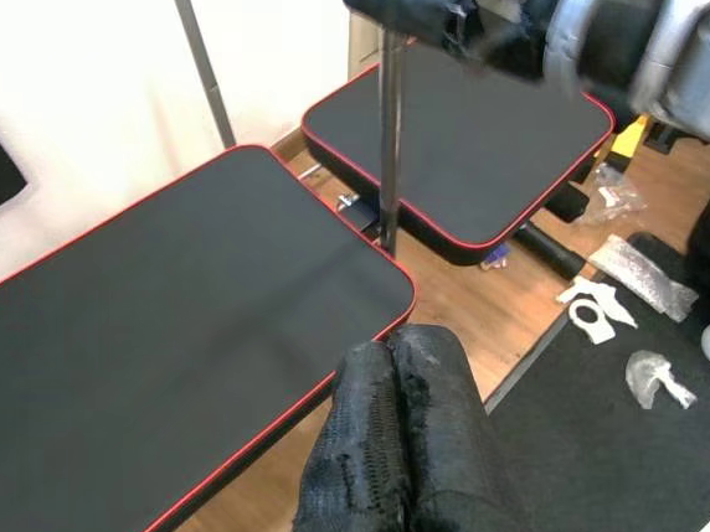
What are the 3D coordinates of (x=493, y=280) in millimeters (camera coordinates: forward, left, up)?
(1008, -278, -30)

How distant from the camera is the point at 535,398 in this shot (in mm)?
881

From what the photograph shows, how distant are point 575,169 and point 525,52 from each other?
37.8 cm

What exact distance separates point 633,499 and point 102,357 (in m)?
0.811

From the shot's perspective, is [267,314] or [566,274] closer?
[267,314]

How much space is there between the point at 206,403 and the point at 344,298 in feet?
0.518

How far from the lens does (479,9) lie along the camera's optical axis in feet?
0.771

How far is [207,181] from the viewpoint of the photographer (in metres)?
0.577

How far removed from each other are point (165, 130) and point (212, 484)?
0.682m

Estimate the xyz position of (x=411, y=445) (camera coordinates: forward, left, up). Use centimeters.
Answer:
(6.9, -0.8, -2.5)

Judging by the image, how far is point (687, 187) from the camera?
47.28 inches

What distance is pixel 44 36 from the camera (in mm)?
658

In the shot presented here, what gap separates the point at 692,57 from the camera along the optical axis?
0.196 meters

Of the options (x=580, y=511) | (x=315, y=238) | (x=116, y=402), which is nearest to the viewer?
(x=116, y=402)

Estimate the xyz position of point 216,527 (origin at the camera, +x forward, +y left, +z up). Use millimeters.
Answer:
(768, 210, -399)

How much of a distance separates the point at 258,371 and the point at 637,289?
85.4cm

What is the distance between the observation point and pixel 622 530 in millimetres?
773

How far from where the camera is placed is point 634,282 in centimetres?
100.8

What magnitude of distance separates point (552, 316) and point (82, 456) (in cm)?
83.2

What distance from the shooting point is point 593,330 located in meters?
0.952

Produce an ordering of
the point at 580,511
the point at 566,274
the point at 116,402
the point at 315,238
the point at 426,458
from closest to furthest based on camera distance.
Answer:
the point at 426,458 < the point at 116,402 < the point at 315,238 < the point at 580,511 < the point at 566,274

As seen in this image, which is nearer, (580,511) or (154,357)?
(154,357)

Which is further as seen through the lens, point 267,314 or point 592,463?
point 592,463
